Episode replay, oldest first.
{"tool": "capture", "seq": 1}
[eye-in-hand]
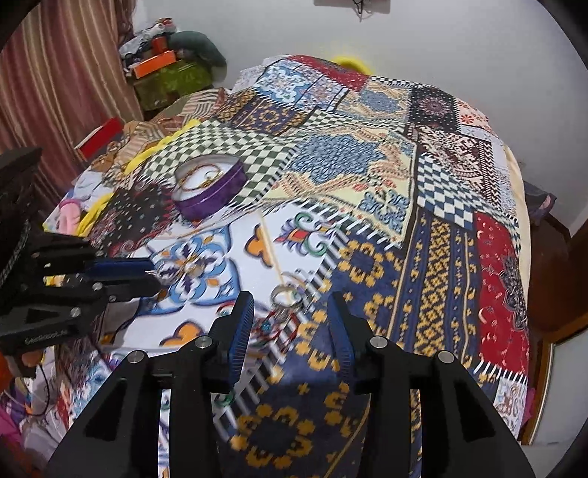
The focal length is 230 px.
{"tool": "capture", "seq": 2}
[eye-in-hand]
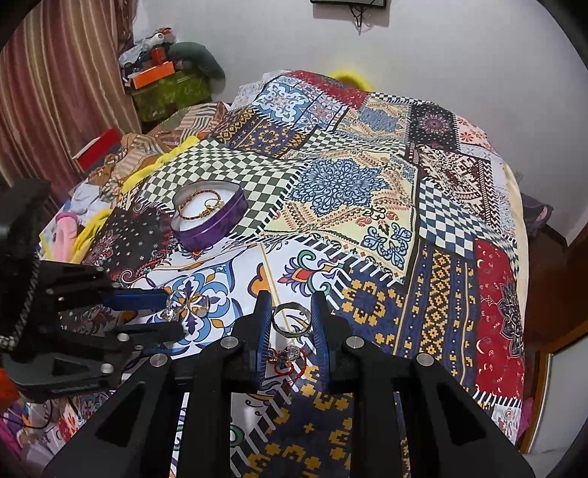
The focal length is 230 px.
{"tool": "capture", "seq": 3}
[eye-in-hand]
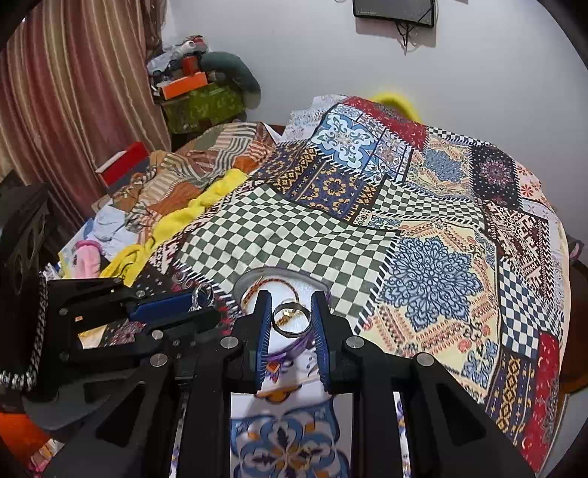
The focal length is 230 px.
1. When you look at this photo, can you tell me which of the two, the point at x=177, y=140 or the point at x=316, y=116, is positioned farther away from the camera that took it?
That's the point at x=177, y=140.
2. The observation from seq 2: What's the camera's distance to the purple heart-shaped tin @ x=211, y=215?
That's 261 mm.
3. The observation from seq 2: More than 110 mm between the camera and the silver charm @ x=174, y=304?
Yes.
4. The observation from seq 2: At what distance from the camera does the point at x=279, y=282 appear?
I'd estimate 185 mm.
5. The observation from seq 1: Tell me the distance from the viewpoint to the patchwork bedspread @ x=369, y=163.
Estimated at 261 mm.
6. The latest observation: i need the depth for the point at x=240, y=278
It's about 240 mm away.
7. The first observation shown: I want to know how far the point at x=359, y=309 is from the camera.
Around 153 mm.
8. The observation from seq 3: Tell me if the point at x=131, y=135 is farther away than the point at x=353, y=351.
Yes.
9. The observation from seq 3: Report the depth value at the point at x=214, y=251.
Its depth is about 295 mm.
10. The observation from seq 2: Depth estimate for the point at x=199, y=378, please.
About 58 mm from the camera.
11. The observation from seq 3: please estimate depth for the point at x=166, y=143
The camera is 1447 mm from the point at x=166, y=143.
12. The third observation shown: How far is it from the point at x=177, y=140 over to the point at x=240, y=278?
I'd say 1649 mm.
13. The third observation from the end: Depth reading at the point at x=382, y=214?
The point at x=382, y=214 sits about 214 mm away.
